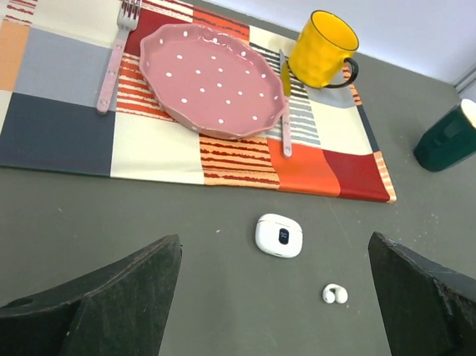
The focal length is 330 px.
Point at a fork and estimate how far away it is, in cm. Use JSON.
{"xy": [129, 12], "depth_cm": 43.2}
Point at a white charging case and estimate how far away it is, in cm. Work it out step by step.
Position in the image: (279, 235)
Edge pixels: (256, 229), (302, 242)
Size in pixels = √((302 − 256)² + (242 − 229)²) = 48 px
Physical size ≈ 5.2 cm
Distance = focal length × physical size / size in pixels = 330 × 5.2 / 48 = 35.8 cm
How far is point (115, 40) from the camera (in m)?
0.40
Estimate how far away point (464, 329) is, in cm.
7.2
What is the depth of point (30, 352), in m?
0.06
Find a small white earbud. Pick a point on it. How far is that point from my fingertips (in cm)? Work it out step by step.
Where the fingertips would meet: pixel (273, 242), depth ≈ 14.9 cm
Small white earbud: pixel (332, 292), depth ≈ 36.6 cm
Ahead = object depth − fingertip depth = 36.6 − 14.9 = 21.7 cm
Right of the fingertips ≈ 6.8 cm
Down from the fingertips ≈ 8.4 cm
Straight-line distance = √(ahead² + right² + down²) = √(21.7² + 6.8² + 8.4²) = 24.2 cm
